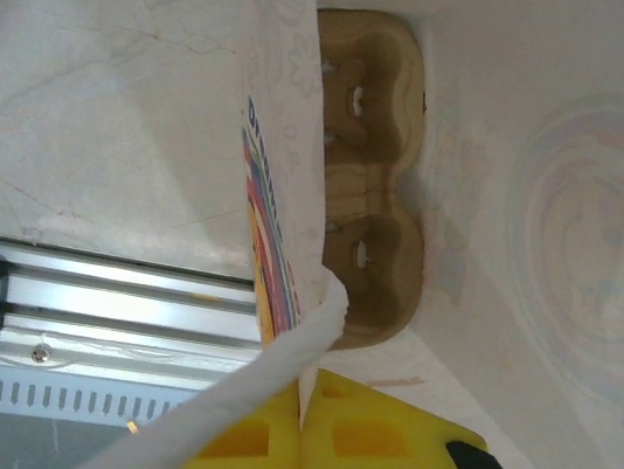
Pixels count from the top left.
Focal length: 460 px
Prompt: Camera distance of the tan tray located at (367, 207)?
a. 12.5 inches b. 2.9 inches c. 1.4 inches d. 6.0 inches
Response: a

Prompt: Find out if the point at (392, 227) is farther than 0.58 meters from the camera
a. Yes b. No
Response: b

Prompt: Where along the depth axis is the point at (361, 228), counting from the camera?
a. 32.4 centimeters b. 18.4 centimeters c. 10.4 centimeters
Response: a

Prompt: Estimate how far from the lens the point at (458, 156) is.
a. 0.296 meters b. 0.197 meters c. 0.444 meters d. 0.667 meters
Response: a

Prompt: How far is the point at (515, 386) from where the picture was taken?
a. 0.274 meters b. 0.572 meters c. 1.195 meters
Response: a

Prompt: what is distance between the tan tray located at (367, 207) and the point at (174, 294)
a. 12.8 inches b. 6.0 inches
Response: b

